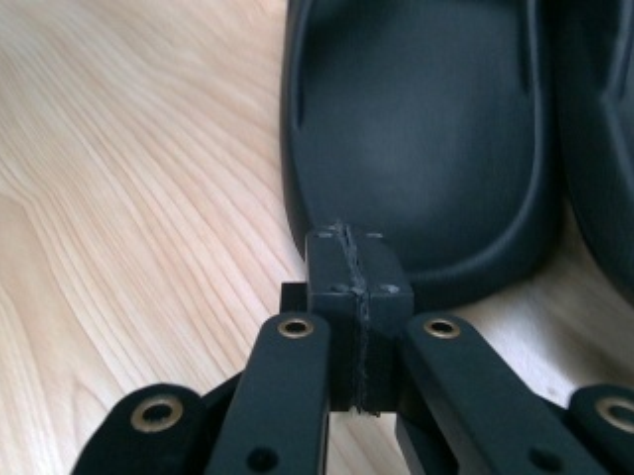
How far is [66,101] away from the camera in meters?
0.247

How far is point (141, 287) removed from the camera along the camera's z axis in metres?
0.169

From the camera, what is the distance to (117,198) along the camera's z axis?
7.77 inches

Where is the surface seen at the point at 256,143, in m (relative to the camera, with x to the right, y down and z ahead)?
(-0.028, -0.043, 0.195)

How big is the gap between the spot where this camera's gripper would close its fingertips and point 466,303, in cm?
4.7

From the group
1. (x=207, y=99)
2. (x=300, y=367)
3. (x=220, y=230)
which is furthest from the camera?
(x=207, y=99)

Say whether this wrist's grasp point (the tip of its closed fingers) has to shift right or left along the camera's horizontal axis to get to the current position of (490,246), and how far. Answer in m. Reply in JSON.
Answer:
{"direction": "right", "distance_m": 0.044}

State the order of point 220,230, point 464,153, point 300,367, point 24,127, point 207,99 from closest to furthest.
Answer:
1. point 300,367
2. point 464,153
3. point 220,230
4. point 207,99
5. point 24,127

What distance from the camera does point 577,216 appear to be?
11.3 cm

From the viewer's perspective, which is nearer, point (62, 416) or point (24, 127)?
point (62, 416)

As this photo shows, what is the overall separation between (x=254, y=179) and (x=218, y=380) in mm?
85

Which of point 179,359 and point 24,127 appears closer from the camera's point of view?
point 179,359

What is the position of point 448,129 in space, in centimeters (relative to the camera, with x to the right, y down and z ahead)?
(4.4, -3.6, 14.3)

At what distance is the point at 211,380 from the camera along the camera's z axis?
14.4cm

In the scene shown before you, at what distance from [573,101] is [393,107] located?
0.055 m

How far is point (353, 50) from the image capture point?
0.161 m

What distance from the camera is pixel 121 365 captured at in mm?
154

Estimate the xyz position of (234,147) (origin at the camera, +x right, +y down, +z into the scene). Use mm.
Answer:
(-38, -41, 197)

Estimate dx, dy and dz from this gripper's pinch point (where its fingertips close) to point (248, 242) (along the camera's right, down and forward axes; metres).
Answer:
(-0.033, -0.007, 0.056)

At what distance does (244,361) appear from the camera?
14.5 cm

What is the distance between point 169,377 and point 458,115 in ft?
0.435

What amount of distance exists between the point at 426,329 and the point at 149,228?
0.144 m

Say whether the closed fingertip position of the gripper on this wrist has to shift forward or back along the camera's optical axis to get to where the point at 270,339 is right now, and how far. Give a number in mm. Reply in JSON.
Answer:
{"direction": "back", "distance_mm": 42}

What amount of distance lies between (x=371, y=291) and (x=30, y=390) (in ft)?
0.487

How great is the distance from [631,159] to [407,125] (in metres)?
0.063

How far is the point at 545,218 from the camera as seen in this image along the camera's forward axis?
0.127 m

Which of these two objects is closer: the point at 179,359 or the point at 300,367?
the point at 300,367
